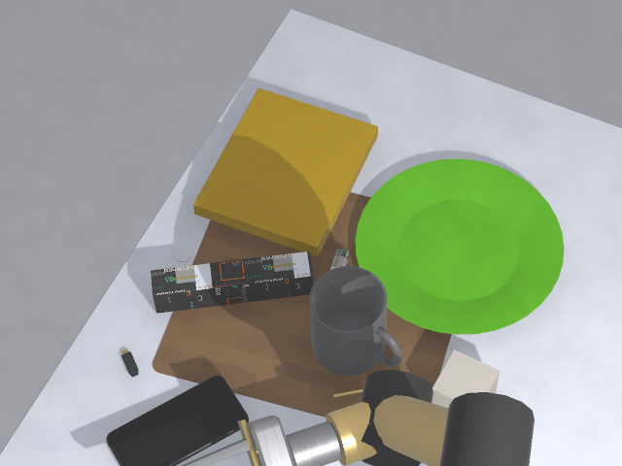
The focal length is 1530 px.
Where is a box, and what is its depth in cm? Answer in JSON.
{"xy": [232, 282], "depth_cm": 188.0}
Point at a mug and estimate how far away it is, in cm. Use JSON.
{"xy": [351, 311], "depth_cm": 190.1}
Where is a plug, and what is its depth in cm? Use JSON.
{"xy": [129, 362], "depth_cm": 186.7}
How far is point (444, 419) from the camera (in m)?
1.48
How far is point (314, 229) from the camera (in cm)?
194.4
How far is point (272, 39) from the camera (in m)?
2.15
